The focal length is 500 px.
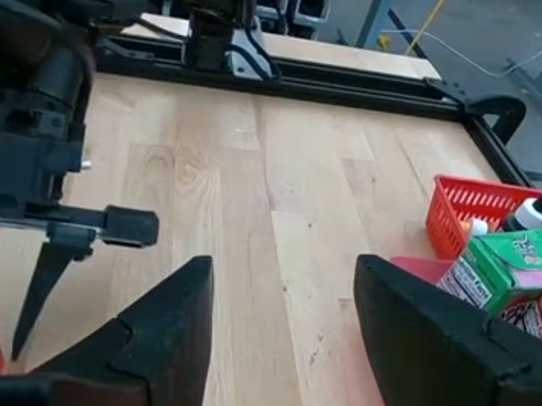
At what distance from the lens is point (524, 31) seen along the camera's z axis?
3.676 m

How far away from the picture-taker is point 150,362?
62 millimetres

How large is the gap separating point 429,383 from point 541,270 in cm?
29.0

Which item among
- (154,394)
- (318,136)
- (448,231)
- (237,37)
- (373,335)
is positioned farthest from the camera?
(237,37)

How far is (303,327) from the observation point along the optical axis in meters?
0.393

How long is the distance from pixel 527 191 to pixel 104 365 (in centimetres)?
52.5

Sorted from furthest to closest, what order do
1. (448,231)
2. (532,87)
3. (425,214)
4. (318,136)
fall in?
(532,87), (318,136), (425,214), (448,231)

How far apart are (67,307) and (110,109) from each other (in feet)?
0.840

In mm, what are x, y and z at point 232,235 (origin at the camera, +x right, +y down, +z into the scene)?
(-35, 29, 444)

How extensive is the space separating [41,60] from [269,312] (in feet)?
0.800

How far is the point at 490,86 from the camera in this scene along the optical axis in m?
2.846

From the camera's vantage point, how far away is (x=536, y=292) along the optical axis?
0.319 metres

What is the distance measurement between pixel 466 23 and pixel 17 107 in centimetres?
375.6

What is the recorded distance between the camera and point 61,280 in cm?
36.4

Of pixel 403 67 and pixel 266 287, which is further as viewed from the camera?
pixel 403 67

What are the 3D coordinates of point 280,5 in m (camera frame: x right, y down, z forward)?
(0.036, -0.852, 2.124)

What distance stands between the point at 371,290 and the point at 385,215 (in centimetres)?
43.1

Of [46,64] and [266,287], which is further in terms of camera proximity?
[266,287]

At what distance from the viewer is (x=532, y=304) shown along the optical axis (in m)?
0.327

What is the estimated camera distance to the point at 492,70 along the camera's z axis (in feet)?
9.797

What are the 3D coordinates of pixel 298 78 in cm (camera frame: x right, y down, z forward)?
(3.5, -16.6, 66.4)

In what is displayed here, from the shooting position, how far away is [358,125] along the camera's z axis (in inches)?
24.87

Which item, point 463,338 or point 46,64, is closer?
point 463,338
